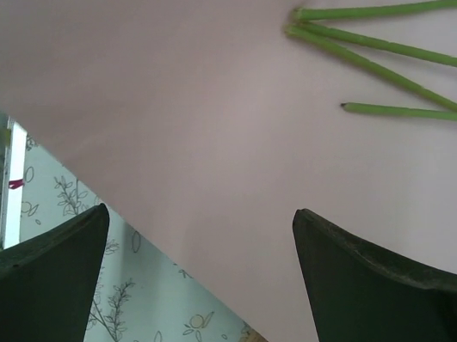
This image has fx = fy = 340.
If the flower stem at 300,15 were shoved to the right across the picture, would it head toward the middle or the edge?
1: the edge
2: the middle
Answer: 1
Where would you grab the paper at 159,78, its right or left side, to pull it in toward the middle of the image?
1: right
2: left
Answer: 1
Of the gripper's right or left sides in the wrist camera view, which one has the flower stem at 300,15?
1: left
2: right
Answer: 2
